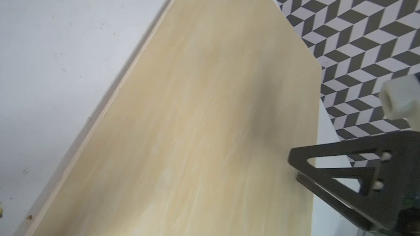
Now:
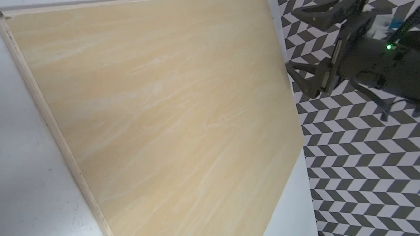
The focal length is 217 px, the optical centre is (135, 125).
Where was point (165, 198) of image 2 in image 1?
[139, 219]
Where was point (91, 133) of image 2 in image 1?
[17, 187]
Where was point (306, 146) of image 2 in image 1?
[326, 81]
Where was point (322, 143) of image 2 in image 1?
[345, 72]
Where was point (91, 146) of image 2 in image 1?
[21, 202]
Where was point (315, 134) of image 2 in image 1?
[333, 64]
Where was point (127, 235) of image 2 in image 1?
out of view
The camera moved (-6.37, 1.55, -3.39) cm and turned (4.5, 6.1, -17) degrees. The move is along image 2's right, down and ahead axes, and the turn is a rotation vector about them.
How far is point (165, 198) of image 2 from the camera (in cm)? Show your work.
In image 1: (139, 219)
Lens distortion: small, but non-square pixels can throw off triangulation
Depth ≈ 19.7 cm
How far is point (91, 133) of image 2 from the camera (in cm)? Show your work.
In image 1: (17, 187)
Lens distortion: small
With the camera's turn undone = (17, 187) rotated by (-4.5, -6.1, 17) degrees = (-35, 166)
Shift in x = -35 - 91 = -126 px
Pixels from centre = -35 - 135 = -170 px
Depth = (focal length * move right - pixels from centre * move ahead) / shift = (217 * (-6.37) - (-170) * (-3.39)) / (-126) = (-1382.29 - 576.3) / (-126) = -1958.59 / (-126) = 15.5 cm
